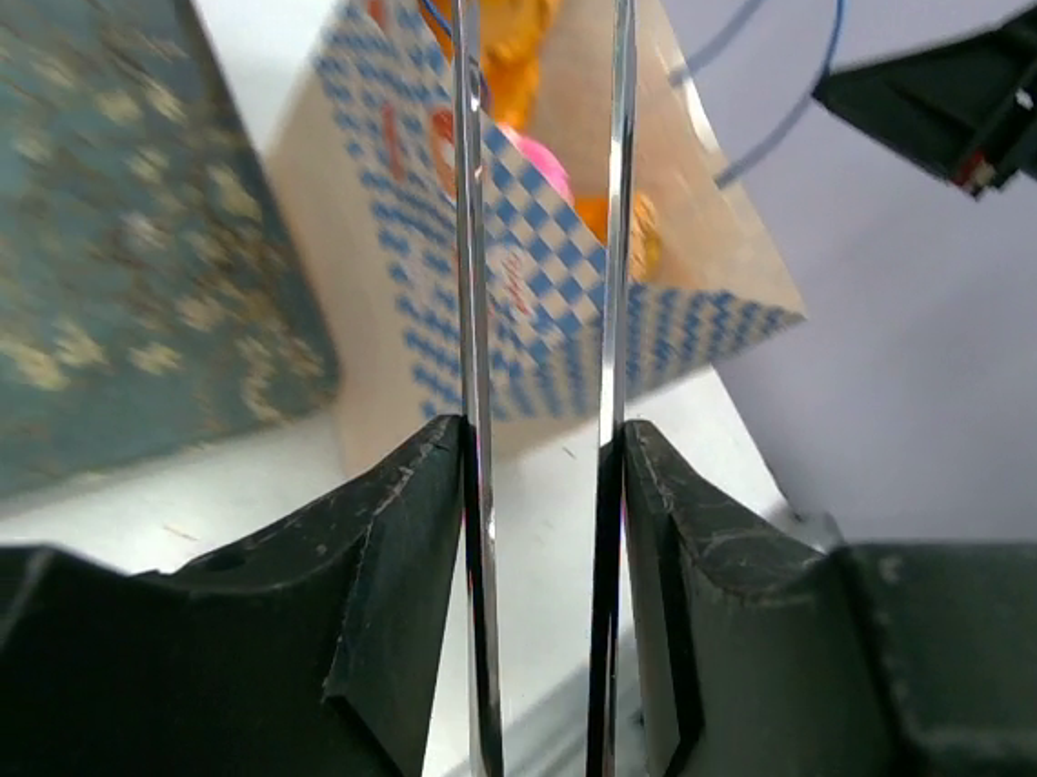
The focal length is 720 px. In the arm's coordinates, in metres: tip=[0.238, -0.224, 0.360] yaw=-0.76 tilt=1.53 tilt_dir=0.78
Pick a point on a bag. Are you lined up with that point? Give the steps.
Bag: pixel (382, 264)
Going straight down, the gripper lands at: (142, 689)
Error right in the picture ≈ 0.038 m
Error up in the picture ≈ 0.243 m
Picture right, in the arm's axes = (cos(yaw), sin(yaw)) = (cos(-0.76), sin(-0.76)) = (0.725, -0.689)
Picture up, in the arm's axes = (-sin(yaw), cos(yaw)) = (0.689, 0.725)
Move = error right · picture right + error up · picture up = 0.038 · (0.725, -0.689) + 0.243 · (0.689, 0.725) = (0.195, 0.150) m
New position = tip + move = (0.238, -0.224) + (0.195, 0.150) = (0.433, -0.074) m
Length of the move = √(0.195² + 0.150²) = 0.246 m
Lined up (within 0.02 m)? 0.246 ≥ 0.02, so no
